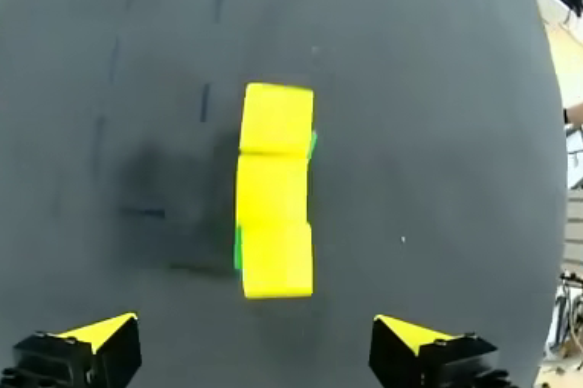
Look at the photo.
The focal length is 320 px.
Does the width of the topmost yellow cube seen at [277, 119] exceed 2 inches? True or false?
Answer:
false
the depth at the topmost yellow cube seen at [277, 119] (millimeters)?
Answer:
It's about 139 millimeters away.
